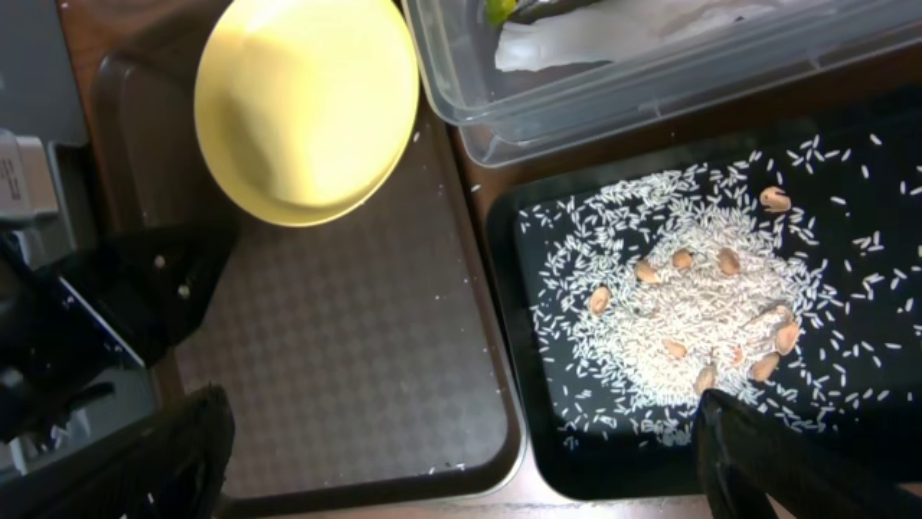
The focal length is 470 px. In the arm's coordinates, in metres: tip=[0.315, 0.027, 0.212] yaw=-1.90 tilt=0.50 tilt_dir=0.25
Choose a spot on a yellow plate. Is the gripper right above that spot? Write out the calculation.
Yellow plate: at (309, 84)
Where the gripper would land: (555, 306)
Gap right in the picture ≈ -0.181 m
Gap up in the picture ≈ 0.160 m
Picture right, in the arm's axes = (cos(yaw), sin(yaw)) = (cos(-1.90), sin(-1.90)) = (-0.323, -0.946)
Picture up, in the arm's axes = (-sin(yaw), cos(yaw)) = (0.946, -0.323)
Move = gap right × picture right + gap up × picture up = -0.181 × (-0.323, -0.946) + 0.160 × (0.946, -0.323) = (0.210, 0.120) m
New position = tip + move = (0.315, 0.027) + (0.210, 0.120) = (0.525, 0.147) m
Length of the move = √(0.210² + 0.120²) = 0.242 m
Lined up (within 0.02 m)? 0.242 ≥ 0.02, so no
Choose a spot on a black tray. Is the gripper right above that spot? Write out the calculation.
Black tray: at (607, 470)
Where the gripper would land: (555, 306)
Gap right in the picture ≈ 0.034 m
Gap up in the picture ≈ -0.103 m
Picture right, in the arm's axes = (cos(yaw), sin(yaw)) = (cos(-1.90), sin(-1.90)) = (-0.323, -0.946)
Picture up, in the arm's axes = (-sin(yaw), cos(yaw)) = (0.946, -0.323)
Move = gap right × picture right + gap up × picture up = 0.034 × (-0.323, -0.946) + (-0.103) × (0.946, -0.323) = (-0.108, 0.001) m
New position = tip + move = (0.315, 0.027) + (-0.108, 0.001) = (0.207, 0.028) m
Length of the move = √((-0.108)² + 0.001²) = 0.108 m
Lined up (within 0.02 m)? 0.108 ≥ 0.02, so no
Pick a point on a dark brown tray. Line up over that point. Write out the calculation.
Dark brown tray: at (347, 340)
Where the gripper would land: (555, 306)
Gap right in the picture ≈ -0.151 m
Gap up in the picture ≈ -0.031 m
Picture right, in the arm's axes = (cos(yaw), sin(yaw)) = (cos(-1.90), sin(-1.90)) = (-0.323, -0.946)
Picture up, in the arm's axes = (-sin(yaw), cos(yaw)) = (0.946, -0.323)
Move = gap right × picture right + gap up × picture up = -0.151 × (-0.323, -0.946) + (-0.031) × (0.946, -0.323) = (0.019, 0.153) m
New position = tip + move = (0.315, 0.027) + (0.019, 0.153) = (0.334, 0.180) m
Length of the move = √(0.019² + 0.153²) = 0.154 m
Lined up before moving (within 0.02 m)? 0.154 ≥ 0.02, so no
